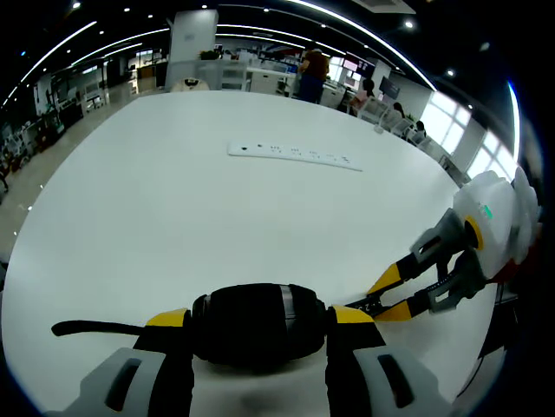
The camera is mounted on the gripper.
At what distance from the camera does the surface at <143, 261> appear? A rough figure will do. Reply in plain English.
16 cm from the camera.
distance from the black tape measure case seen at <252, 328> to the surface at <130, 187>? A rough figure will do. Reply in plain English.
Somewhere around 26 cm.
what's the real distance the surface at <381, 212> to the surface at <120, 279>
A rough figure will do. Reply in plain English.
Estimated: 39 cm.
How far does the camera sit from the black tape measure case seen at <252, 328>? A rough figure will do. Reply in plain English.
Estimated at 7 cm.
